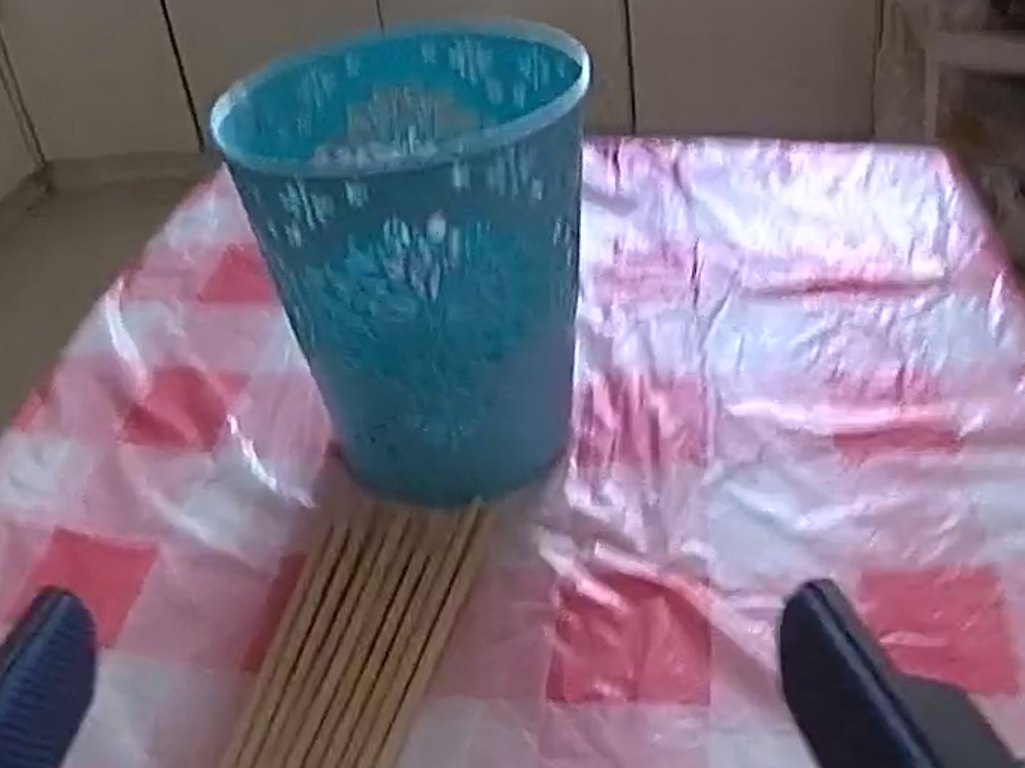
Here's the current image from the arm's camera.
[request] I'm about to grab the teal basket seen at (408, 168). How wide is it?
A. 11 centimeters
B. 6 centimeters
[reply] A. 11 centimeters
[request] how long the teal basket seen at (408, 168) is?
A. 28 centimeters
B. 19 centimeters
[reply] B. 19 centimeters
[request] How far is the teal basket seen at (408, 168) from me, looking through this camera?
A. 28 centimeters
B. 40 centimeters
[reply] A. 28 centimeters
